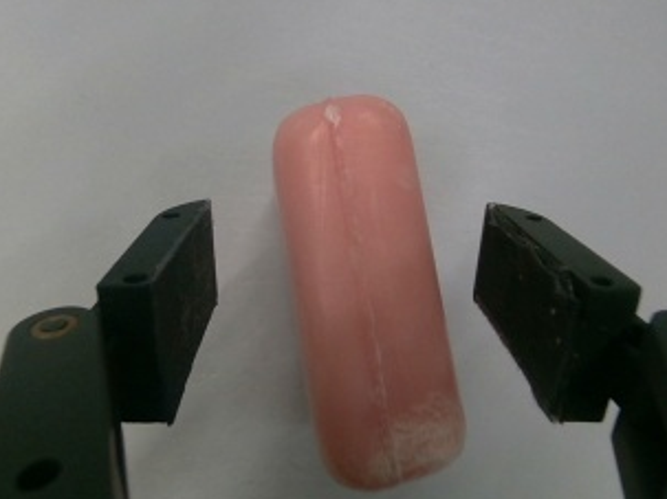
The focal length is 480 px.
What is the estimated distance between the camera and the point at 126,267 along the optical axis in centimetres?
7.7

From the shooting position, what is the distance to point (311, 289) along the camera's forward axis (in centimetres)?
9.4

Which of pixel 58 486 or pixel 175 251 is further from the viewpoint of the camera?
pixel 175 251

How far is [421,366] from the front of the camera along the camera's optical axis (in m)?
0.09

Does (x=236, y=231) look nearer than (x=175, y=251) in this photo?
No

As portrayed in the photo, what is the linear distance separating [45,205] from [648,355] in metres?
0.15

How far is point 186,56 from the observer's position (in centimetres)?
15.0

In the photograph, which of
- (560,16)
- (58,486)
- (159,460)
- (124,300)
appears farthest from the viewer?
(560,16)

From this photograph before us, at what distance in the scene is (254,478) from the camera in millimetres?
135

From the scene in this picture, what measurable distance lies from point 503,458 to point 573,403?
0.07 metres

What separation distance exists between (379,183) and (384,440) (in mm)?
49

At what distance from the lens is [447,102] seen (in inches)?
6.11

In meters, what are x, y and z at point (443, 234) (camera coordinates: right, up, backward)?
(0.034, 0.005, -0.150)

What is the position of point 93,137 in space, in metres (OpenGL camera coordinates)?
(-0.074, 0.035, -0.144)

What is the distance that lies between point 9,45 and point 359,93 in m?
0.11

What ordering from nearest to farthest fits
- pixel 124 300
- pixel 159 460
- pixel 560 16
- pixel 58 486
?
pixel 58 486 < pixel 124 300 < pixel 159 460 < pixel 560 16

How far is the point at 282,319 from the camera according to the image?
14.2 centimetres

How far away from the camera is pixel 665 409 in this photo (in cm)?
6.3

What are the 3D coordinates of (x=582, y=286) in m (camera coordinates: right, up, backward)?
(0.039, -0.006, -0.076)

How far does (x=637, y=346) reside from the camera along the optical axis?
76 mm

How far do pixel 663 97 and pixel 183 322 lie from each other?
17.0 cm

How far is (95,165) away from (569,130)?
0.15 metres
